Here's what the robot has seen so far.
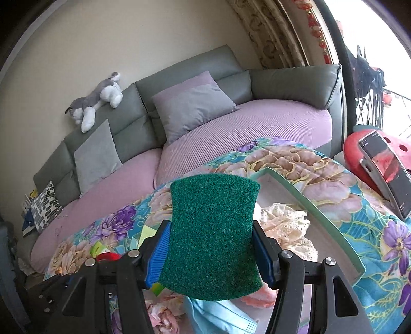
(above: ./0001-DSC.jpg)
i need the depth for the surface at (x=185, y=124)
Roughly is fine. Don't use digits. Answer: Seventy-five centimetres
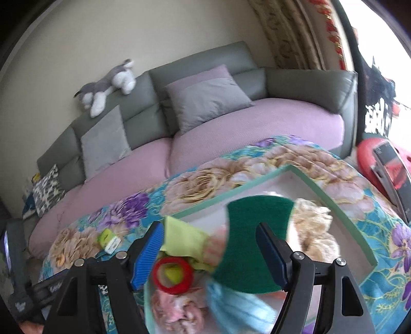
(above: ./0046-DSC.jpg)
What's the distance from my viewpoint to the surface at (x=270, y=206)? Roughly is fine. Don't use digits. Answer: Fourteen centimetres
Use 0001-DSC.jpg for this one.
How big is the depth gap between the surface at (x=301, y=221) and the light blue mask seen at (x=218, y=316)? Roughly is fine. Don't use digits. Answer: Five centimetres
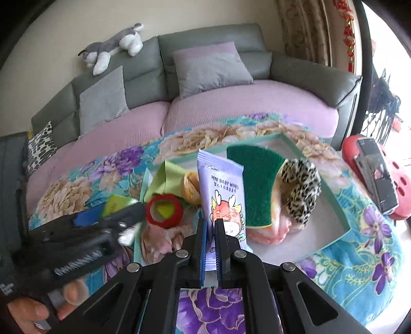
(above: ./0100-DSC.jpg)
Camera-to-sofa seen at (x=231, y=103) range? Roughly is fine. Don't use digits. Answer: Fifty-five centimetres
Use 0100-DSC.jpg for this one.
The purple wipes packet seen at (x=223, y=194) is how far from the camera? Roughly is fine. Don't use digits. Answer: Fourteen centimetres
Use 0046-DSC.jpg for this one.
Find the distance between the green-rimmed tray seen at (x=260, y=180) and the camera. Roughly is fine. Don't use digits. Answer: Twenty-six centimetres
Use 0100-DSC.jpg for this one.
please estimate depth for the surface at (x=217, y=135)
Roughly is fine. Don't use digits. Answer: Thirty-nine centimetres
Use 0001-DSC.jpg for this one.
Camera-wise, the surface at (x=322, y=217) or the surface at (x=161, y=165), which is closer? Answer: The surface at (x=322, y=217)
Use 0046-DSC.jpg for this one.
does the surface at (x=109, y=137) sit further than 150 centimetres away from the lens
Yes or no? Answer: No
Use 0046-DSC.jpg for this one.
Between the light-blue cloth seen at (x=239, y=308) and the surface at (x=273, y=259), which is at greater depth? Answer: The light-blue cloth seen at (x=239, y=308)
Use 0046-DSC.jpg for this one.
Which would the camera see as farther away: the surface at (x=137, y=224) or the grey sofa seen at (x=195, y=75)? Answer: The grey sofa seen at (x=195, y=75)
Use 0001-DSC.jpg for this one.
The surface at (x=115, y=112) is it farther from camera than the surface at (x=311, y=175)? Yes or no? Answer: Yes
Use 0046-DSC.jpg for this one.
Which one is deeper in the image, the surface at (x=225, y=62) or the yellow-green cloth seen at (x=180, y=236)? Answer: The surface at (x=225, y=62)
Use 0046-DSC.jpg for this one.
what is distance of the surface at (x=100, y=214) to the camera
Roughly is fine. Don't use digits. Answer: Forty-three centimetres
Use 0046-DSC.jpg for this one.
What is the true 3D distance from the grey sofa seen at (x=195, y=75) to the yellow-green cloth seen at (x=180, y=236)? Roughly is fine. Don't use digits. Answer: Ninety-two centimetres
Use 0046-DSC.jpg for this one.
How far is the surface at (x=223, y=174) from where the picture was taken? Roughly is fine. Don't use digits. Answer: Thirty-seven centimetres
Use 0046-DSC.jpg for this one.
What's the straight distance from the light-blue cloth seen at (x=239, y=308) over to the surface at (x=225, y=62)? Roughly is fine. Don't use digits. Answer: One hundred twenty centimetres
